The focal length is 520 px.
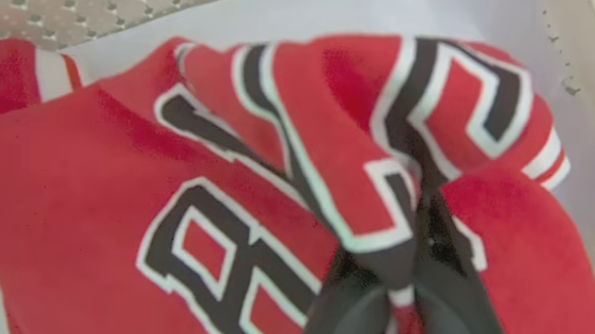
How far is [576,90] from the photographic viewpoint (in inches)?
8.21

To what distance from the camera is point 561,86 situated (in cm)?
21.6

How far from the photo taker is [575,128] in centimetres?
21.7

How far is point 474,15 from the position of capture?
23.6cm

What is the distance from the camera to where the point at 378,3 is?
0.812 feet
